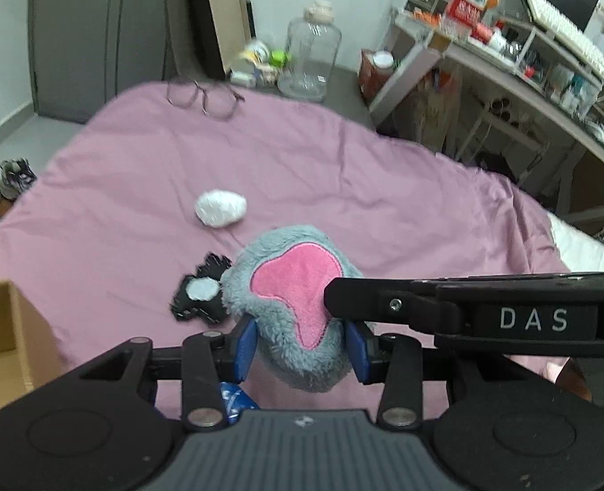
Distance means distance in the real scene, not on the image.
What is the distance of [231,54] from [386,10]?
0.499 metres

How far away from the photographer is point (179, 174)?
0.377 meters

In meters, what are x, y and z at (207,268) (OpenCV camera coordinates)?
(-0.087, 0.021, 0.296)

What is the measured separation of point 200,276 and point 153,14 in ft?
3.463

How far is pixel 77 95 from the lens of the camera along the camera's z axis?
1.052m

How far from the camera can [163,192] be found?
356mm

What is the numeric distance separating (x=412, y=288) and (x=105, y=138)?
44.5 centimetres

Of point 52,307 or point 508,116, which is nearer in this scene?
point 52,307

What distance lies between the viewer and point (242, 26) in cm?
80.6

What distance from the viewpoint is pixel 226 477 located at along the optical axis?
0.140ft

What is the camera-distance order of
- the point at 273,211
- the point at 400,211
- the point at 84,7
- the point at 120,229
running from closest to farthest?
the point at 120,229 < the point at 273,211 < the point at 400,211 < the point at 84,7

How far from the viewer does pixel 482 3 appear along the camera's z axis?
1.360 ft

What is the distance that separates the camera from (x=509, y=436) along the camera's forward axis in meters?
0.047

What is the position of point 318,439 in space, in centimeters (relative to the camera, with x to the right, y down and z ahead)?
(0.3, 3.5, 5.3)

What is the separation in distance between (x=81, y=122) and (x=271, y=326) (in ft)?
4.876

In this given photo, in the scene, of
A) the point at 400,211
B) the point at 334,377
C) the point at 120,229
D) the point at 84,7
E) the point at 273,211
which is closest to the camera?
the point at 334,377

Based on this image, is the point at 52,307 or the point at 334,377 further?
the point at 52,307

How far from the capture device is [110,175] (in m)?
0.349

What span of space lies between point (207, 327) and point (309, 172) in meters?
0.263

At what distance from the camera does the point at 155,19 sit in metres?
0.848

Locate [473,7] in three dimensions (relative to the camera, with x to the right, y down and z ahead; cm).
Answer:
(31.0, -42.8, 42.4)

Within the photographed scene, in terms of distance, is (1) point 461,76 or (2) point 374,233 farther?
(1) point 461,76

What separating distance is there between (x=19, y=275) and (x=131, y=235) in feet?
0.429
